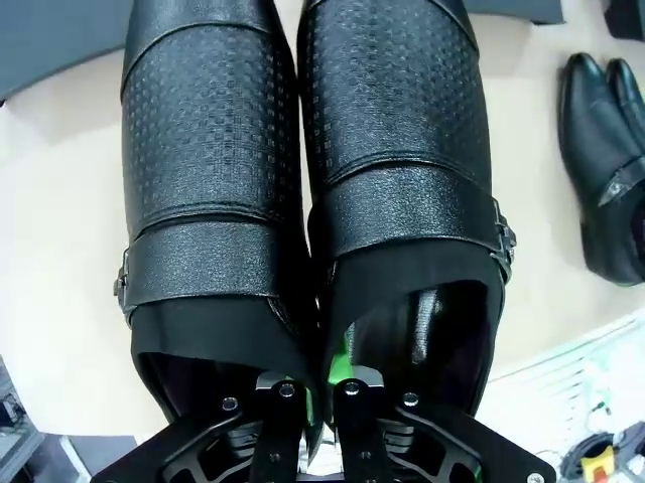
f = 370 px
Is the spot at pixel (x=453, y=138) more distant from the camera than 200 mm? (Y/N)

N.

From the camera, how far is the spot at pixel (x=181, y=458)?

87 mm.

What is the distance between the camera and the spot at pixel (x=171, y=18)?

110 mm.

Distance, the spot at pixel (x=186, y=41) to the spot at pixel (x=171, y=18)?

15 mm.

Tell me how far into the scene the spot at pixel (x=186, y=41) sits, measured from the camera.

110 mm.

